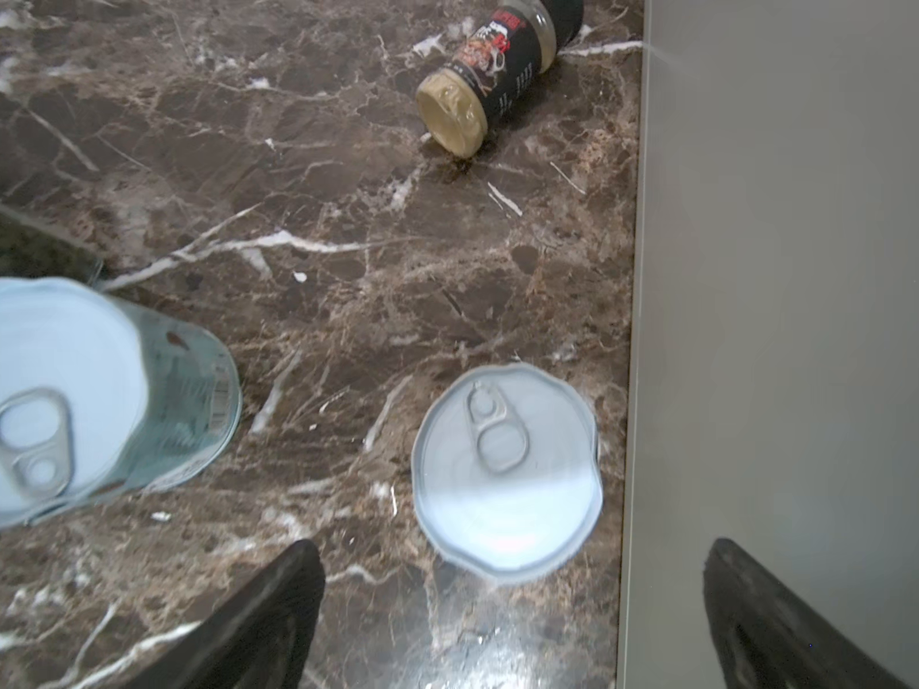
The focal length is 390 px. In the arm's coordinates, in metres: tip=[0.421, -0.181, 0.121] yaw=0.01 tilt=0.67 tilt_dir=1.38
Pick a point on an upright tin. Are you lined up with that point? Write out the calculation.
Upright tin: pixel (505, 471)
Going straight down, the gripper lands at: (486, 520)
Offset right in the picture ≈ 0.007 m
Offset up in the picture ≈ 0.016 m
Picture right, in the arm's axes = (cos(yaw), sin(yaw)) = (cos(0.01), sin(0.01)) = (1.000, 0.010)
Picture up, in the arm's axes = (-sin(yaw), cos(yaw)) = (-0.010, 1.000)
Move = offset right × picture right + offset up × picture up = 0.007 × (1.000, 0.010) + 0.016 × (-0.010, 1.000) = (0.007, 0.016) m
New position = tip + move = (0.421, -0.181) + (0.007, 0.016) = (0.428, -0.165) m
Length of the move = √(0.007² + 0.016²) = 0.017 m
Lined up (within 0.02 m)? 0.017 < 0.02, so yes
